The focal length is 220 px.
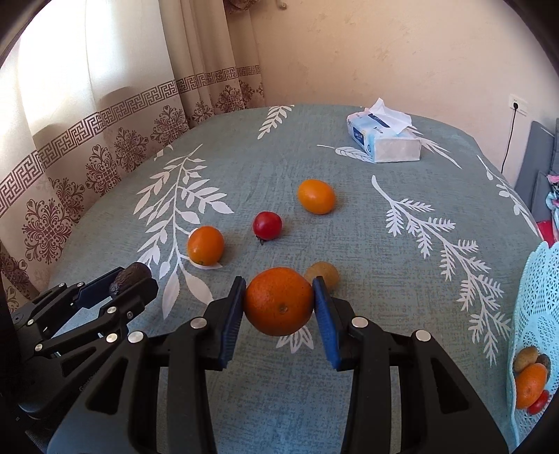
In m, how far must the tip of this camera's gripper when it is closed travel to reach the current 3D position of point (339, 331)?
0.061

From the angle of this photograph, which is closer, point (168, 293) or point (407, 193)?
point (168, 293)

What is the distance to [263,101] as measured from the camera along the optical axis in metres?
0.995

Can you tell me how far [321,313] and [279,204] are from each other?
0.183 m

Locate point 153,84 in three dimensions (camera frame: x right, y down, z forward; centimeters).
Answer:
(-34.3, -40.4, 42.4)

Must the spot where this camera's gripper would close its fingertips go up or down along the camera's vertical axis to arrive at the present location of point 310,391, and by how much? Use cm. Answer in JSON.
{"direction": "down", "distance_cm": 7.4}

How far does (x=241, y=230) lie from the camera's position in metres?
0.237

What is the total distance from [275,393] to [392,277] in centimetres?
13.5

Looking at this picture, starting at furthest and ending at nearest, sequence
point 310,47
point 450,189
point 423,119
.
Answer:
point 310,47, point 423,119, point 450,189

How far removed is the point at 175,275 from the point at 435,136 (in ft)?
1.785

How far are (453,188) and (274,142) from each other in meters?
0.325

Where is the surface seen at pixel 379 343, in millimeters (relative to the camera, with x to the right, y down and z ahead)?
(37, 41, 62)

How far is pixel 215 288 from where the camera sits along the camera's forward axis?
187 millimetres

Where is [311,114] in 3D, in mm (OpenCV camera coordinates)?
(80, -266, 444)

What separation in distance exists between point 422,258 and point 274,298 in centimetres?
15.9

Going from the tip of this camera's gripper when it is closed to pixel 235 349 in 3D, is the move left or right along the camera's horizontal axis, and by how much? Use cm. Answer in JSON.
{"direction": "left", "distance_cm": 3.3}

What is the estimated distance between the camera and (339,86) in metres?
0.871

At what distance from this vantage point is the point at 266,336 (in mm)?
150

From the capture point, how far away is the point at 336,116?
42.6cm

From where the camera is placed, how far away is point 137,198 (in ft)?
1.038

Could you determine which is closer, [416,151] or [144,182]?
[416,151]

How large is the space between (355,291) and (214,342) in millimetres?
131

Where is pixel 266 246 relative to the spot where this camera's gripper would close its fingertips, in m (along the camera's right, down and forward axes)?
(-0.012, -0.019, 0.088)

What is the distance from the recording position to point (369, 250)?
192 mm

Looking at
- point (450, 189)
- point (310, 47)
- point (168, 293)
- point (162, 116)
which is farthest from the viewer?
point (310, 47)

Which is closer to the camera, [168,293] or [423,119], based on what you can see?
[168,293]

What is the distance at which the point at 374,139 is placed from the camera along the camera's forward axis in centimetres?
27.3
